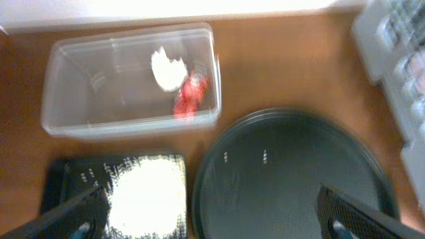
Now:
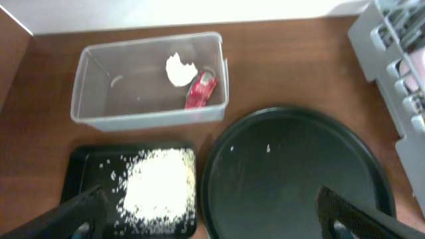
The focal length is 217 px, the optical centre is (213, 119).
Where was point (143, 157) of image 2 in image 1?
[128, 166]
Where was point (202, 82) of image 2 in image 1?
[192, 83]
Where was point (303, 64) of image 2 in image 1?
[303, 62]
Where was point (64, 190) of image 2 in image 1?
[40, 207]
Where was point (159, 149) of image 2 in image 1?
[146, 157]
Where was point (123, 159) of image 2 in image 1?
[107, 168]
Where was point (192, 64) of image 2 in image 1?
[180, 60]
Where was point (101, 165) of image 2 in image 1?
[83, 176]
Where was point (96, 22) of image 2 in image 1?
[75, 14]
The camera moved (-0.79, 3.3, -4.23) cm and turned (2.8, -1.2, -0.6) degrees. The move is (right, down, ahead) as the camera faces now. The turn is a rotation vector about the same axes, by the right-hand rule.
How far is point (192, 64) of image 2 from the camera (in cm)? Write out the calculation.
Same point in image 1: (180, 60)
Lens distortion: small
Corrected for the turn = (180, 60) rotated by (-2.8, 1.2, 0.6) degrees = (186, 71)
Parallax in y = 71 − 64 = 7 px, too small to triangulate
Depth ≈ 53.8 cm
